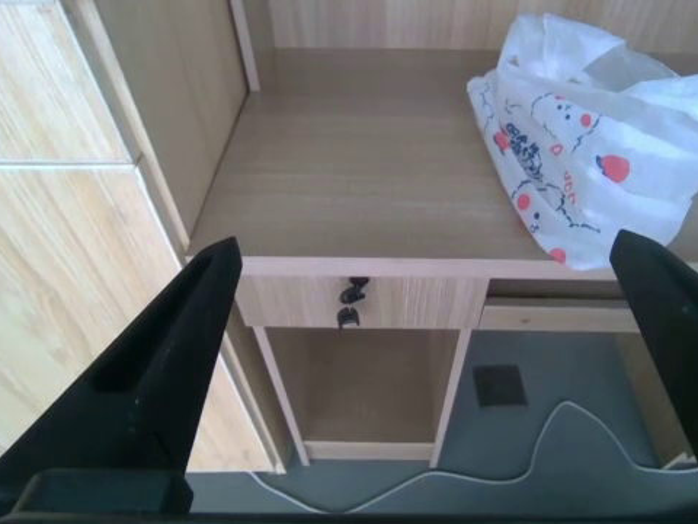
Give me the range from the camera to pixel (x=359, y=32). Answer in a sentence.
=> The range from the camera to pixel (x=359, y=32) is 72.8cm.
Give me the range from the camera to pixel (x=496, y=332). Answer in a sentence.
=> The range from the camera to pixel (x=496, y=332) is 115.7cm.
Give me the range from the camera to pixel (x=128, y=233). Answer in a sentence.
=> The range from the camera to pixel (x=128, y=233) is 45.8cm.
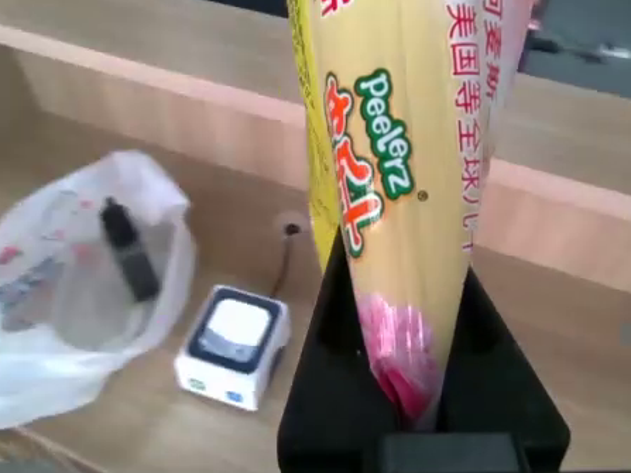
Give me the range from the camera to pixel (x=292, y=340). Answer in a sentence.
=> The range from the camera to pixel (x=292, y=340) is 59.3cm.
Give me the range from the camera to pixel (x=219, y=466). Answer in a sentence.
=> The range from the camera to pixel (x=219, y=466) is 47.6cm.
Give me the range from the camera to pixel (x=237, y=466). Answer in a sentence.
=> The range from the camera to pixel (x=237, y=466) is 47.6cm.
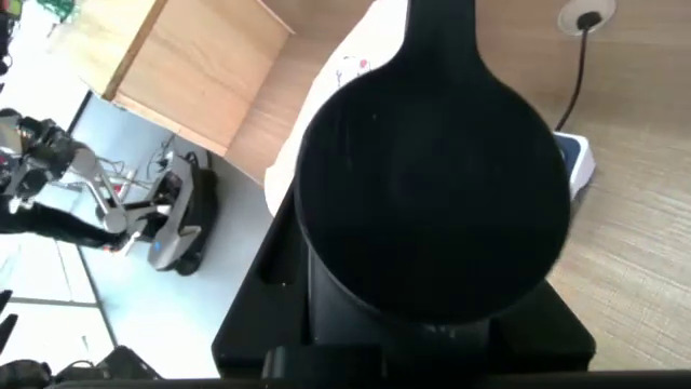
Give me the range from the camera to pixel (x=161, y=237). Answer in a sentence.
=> The range from the camera to pixel (x=161, y=237) is 191.2cm.
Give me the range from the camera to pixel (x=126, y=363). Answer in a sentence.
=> The range from the camera to pixel (x=126, y=363) is 63.4cm.
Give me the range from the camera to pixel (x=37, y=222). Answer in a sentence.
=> The range from the camera to pixel (x=37, y=222) is 209.5cm.
